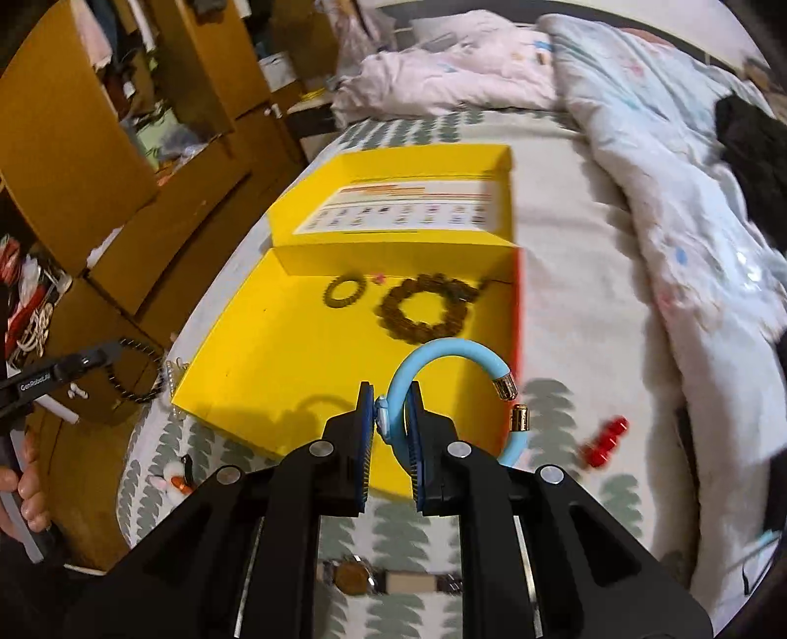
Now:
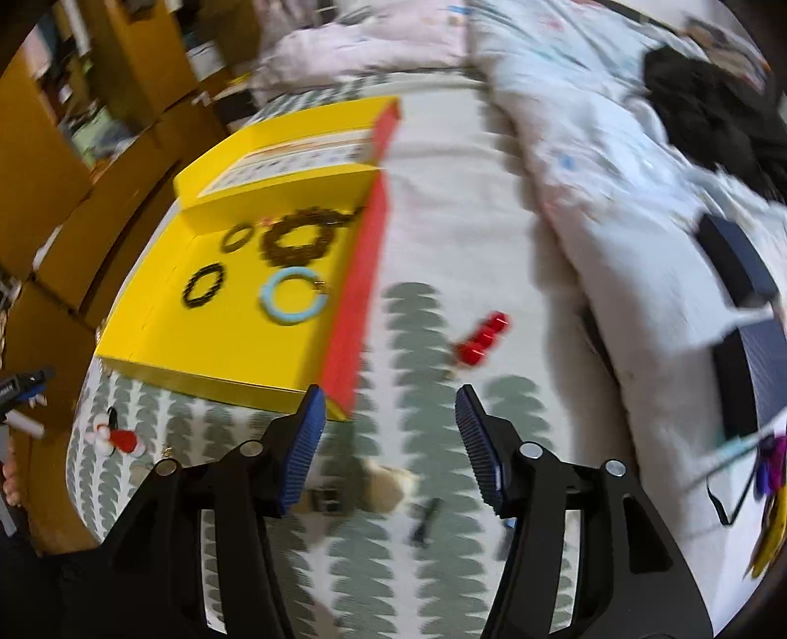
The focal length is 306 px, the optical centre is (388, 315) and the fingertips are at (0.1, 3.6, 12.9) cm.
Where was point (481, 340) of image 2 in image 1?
[605, 444]
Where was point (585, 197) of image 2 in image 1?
[697, 301]
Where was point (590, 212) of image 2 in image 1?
[701, 319]
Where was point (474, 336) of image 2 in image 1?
[599, 439]
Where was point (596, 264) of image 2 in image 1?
[704, 378]
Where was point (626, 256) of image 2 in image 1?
[727, 372]
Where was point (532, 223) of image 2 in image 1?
[647, 318]
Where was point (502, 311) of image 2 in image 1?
[624, 416]
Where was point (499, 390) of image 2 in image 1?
[611, 487]
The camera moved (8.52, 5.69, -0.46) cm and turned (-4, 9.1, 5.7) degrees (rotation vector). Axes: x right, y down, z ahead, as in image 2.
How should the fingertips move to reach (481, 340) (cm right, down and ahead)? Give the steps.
Same point in image 1: (605, 444)
Lens distortion: too large to triangulate
Depth by eye ~ 22.5 cm
Right of the camera ~ 7.1 cm
Down from the camera ~ 1.9 cm
From the fingertips = (right, down, depth) - fingertips = (7.1, 1.9, 22.5) - (0.1, 3.6, 12.9) = (7.0, -1.7, 9.6) cm
Would the fingertips close on that exact spot? no
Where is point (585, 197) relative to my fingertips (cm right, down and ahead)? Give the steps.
Same point in image 1: (697, 301)
Lens distortion: too large to triangulate
Depth by eye ~ 23.4 cm
Right of the camera ~ 19.0 cm
Down from the camera ~ -11.5 cm
From the fingertips = (right, down, depth) - fingertips = (19.0, -11.5, 23.4) - (0.1, 3.6, 12.9) = (18.9, -15.1, 10.5) cm
Would the fingertips close on that exact spot? no
